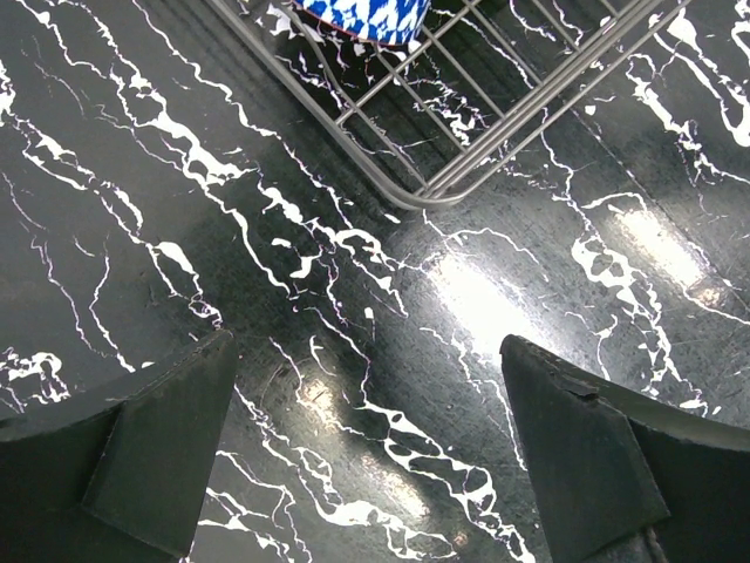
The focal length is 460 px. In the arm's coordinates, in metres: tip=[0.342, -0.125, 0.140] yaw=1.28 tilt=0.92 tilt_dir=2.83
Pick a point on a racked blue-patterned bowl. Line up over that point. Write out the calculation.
Racked blue-patterned bowl: pixel (389, 22)
Where the gripper would land: (368, 329)
Gap right in the image ≈ 0.007 m
Gap up in the image ≈ 0.137 m
Image right, in the arm's axes = (cos(yaw), sin(yaw)) = (cos(1.28), sin(1.28)) = (0.287, 0.958)
Image up, in the arm's axes = (-sin(yaw), cos(yaw)) = (-0.958, 0.287)
Move = gap right * image right + gap up * image up = 0.007 * (0.287, 0.958) + 0.137 * (-0.958, 0.287) = (-0.129, 0.046) m
New position = tip + move = (0.342, -0.125) + (-0.129, 0.046) = (0.213, -0.079) m
Distance to move = sqrt((-0.129)^2 + 0.046^2) = 0.137 m
Lined up already (within 0.02 m)? 0.137 >= 0.02, so no
